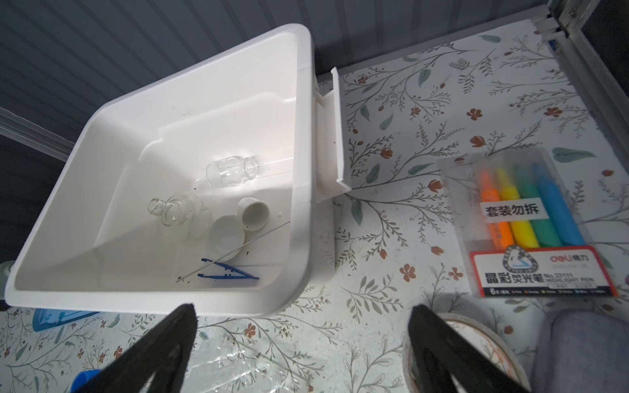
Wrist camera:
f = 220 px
Input: If you push the white bin @ (99, 259) toward the centre of the photo, on which side of it are you, right or left?
Output: left
Input: Would a gripper starting at the right edge of the image have less or more risk of hitting the white bin @ (99, 259) than one at the left edge?
Output: less
